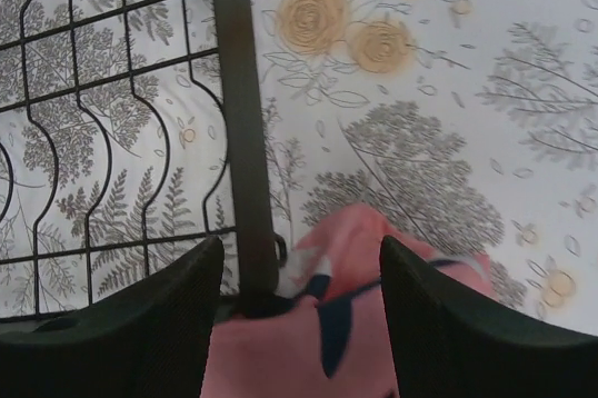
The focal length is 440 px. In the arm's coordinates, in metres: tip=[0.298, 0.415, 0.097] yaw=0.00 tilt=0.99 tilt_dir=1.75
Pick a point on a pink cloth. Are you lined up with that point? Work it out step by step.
Pink cloth: at (301, 378)
Where the gripper would land if lowered straight down: (331, 241)
Error right in the image ≈ 0.000 m
Error up in the image ≈ -0.044 m
Image right, in the arm's axes = (cos(yaw), sin(yaw)) = (cos(0.00), sin(0.00)) = (1.000, 0.000)
Image up, in the arm's axes = (-sin(yaw), cos(yaw)) = (0.000, 1.000)
Move = error right × image right + error up × image up = 0.000 × (1.000, 0.000) + (-0.044) × (0.000, 1.000) = (0.000, -0.044) m
Target = tip + move = (0.298, 0.415) + (0.000, -0.044) = (0.298, 0.371) m
Length of the move = √(0.000² + (-0.044)²) = 0.044 m
Lined up (within 0.02 m)? 0.044 ≥ 0.02, so no
